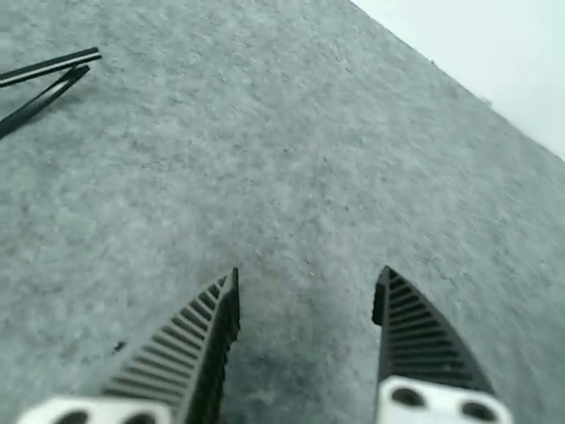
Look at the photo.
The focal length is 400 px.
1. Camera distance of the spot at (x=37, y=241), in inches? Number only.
5.3
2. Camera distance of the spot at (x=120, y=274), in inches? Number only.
5.6
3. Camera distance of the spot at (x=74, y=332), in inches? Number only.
5.2
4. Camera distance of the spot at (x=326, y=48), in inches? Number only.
9.9
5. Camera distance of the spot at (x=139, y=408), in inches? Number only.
2.8
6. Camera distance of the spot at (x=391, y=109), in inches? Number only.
10.2
